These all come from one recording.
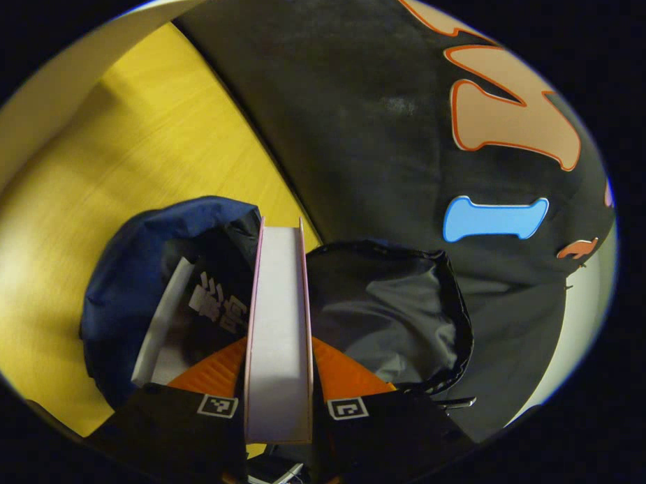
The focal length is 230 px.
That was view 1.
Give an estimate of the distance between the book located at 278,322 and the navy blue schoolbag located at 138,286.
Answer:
130 mm
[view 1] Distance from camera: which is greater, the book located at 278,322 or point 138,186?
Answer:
point 138,186
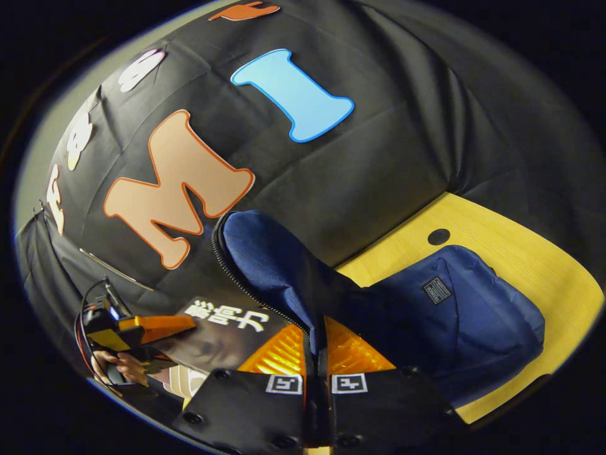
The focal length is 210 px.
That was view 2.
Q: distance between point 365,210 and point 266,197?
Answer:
232 mm
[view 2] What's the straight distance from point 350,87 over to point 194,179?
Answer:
422 mm
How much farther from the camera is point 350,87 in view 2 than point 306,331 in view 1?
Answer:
230 mm
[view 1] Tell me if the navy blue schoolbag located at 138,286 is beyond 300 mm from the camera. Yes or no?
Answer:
no
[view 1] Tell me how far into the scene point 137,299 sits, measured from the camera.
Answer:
130 mm
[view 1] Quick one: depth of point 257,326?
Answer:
111 mm
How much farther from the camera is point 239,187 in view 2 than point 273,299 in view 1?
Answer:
287 mm
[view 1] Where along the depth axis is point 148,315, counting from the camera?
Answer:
134 mm
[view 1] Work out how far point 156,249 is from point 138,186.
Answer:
79 mm
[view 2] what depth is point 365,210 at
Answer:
466 mm
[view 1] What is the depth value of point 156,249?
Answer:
159 mm
